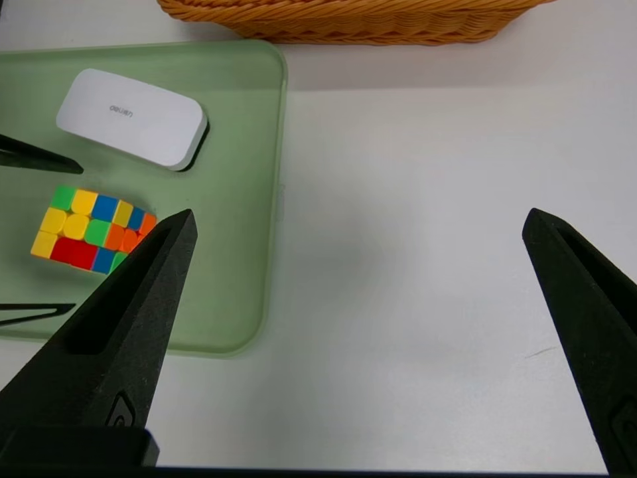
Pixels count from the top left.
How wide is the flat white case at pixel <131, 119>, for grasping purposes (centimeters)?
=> About 6.1 cm across.
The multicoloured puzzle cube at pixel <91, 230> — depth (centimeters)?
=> 30.6 cm.
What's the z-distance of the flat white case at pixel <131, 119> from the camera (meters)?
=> Estimated at 0.350 m.
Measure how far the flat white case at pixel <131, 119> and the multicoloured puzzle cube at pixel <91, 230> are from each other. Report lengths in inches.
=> That's roughly 4.0 in.
